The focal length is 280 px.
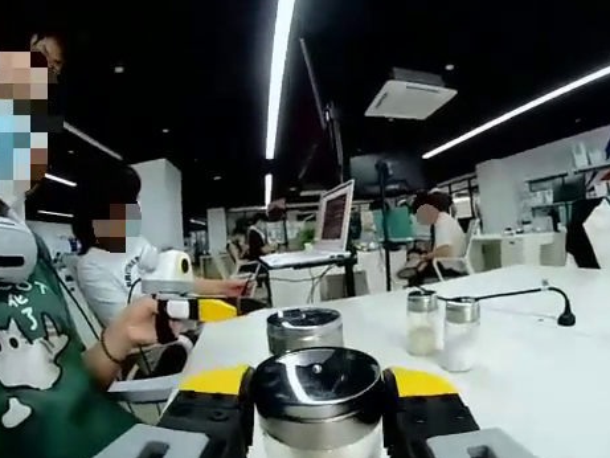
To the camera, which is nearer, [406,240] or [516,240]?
[406,240]

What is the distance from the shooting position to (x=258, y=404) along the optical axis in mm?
91

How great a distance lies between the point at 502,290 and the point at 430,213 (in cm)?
175.6

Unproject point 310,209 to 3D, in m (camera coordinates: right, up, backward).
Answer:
(0.101, 0.374, -5.451)

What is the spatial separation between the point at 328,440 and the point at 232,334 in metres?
0.488

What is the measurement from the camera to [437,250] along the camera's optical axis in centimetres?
212.0

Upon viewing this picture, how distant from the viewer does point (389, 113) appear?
327.9cm

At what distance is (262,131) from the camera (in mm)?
4058

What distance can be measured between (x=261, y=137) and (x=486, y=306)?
4.229 metres

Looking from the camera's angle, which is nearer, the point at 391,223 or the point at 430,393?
the point at 430,393

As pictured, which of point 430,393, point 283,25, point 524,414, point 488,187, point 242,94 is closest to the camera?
point 430,393

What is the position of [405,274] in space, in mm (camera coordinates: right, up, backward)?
(851, -383, -2250)

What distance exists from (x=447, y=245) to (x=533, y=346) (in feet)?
6.603

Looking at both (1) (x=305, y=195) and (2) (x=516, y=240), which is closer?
(2) (x=516, y=240)

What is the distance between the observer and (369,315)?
57.4cm

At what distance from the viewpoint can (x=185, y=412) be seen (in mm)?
69

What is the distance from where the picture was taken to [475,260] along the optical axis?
315.0 cm

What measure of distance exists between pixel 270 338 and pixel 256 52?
2.809 metres

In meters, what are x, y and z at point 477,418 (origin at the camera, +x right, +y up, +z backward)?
(0.153, -0.169, -0.172)

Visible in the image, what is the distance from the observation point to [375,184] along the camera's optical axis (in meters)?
2.169

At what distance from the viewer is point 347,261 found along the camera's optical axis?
94.7cm

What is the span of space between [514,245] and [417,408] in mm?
3457

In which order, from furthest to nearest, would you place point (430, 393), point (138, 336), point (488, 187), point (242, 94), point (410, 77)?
point (488, 187) → point (242, 94) → point (410, 77) → point (138, 336) → point (430, 393)
